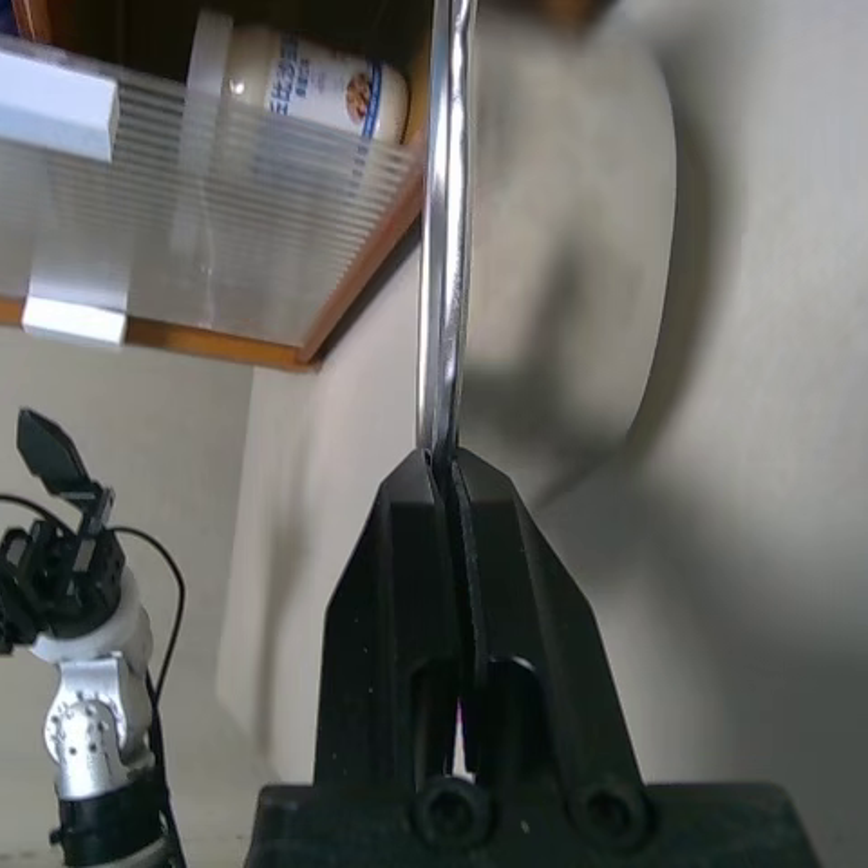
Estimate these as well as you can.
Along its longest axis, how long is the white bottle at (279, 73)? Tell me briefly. The maximum extent of the white bottle at (279, 73) is roughly 8.7 cm.
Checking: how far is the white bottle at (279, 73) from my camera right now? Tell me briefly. The range from the camera to the white bottle at (279, 73) is 28.1 cm.
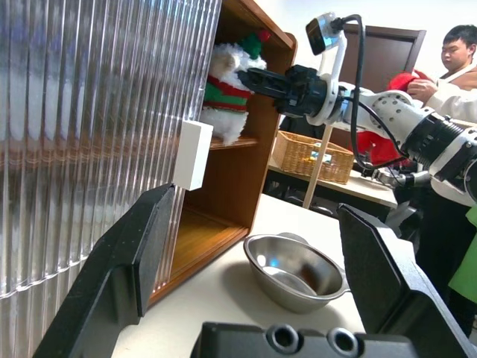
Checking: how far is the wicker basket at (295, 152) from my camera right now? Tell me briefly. The range from the camera to the wicker basket at (295, 152) is 112.5 cm.
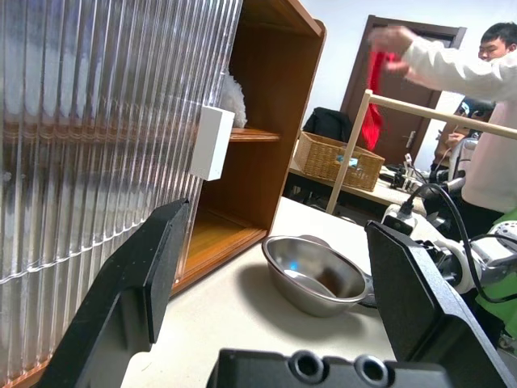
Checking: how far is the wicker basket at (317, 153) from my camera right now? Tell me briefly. The range from the camera to the wicker basket at (317, 153) is 114.1 cm.
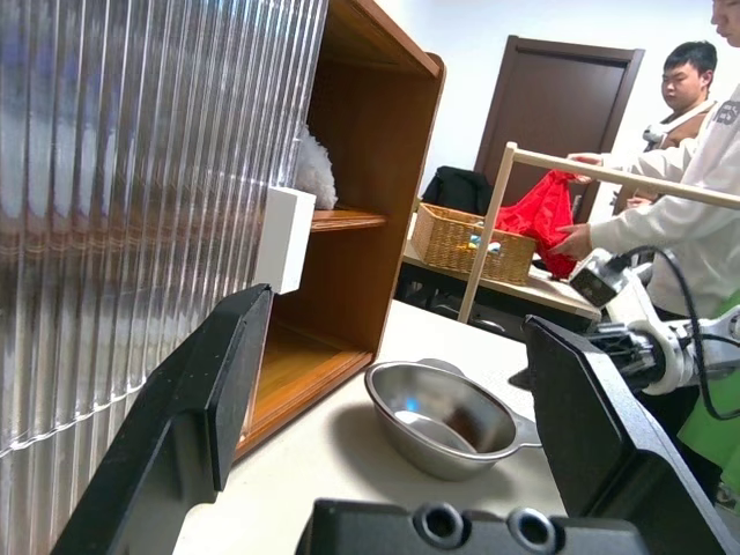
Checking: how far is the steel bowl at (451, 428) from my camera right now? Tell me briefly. The range from the camera to the steel bowl at (451, 428) is 43.6 cm.
